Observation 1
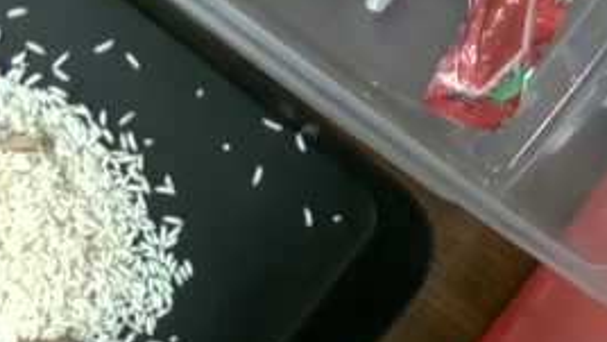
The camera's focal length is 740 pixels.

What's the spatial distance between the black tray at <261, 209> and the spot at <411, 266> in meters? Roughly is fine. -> 0.06 m
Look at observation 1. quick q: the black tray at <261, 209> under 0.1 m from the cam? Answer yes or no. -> no
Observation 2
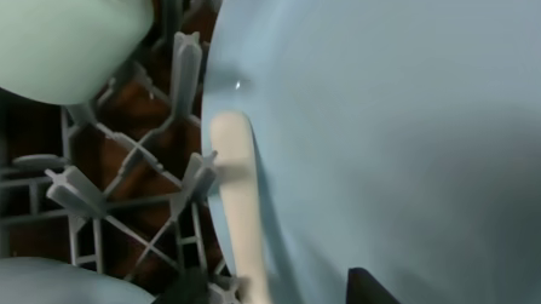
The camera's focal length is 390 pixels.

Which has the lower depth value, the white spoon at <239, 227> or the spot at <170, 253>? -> the white spoon at <239, 227>
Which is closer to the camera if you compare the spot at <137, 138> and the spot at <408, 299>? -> the spot at <408, 299>
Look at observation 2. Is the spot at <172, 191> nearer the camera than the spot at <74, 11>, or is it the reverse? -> the spot at <74, 11>
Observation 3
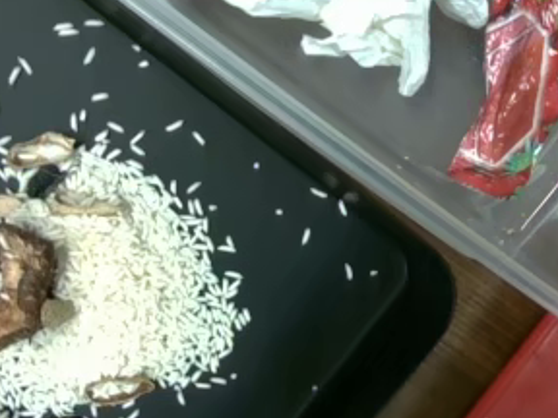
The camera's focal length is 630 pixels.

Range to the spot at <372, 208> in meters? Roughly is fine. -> 0.26 m
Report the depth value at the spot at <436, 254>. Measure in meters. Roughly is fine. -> 0.26 m
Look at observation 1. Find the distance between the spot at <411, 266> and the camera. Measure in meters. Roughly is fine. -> 0.26 m
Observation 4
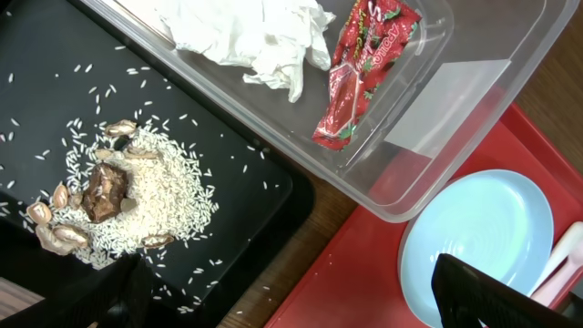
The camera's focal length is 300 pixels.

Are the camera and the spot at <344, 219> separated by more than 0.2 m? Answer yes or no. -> yes
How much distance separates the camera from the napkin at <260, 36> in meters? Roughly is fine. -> 0.20 m
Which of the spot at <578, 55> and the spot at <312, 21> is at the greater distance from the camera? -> the spot at <578, 55>
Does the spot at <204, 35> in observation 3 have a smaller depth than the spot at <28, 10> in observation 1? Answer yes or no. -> yes
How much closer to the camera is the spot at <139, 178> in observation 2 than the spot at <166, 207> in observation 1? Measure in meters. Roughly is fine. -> 0.04 m
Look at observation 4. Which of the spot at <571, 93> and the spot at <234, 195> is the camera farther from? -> the spot at <571, 93>
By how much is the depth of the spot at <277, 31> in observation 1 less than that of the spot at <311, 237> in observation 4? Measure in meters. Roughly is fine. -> 0.04 m
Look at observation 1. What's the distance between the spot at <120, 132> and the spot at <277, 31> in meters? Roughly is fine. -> 0.06 m
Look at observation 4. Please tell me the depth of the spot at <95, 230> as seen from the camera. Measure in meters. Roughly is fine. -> 0.25 m
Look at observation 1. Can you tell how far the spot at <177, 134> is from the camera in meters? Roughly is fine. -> 0.26 m
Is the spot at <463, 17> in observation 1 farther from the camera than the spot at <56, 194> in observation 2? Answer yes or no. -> yes
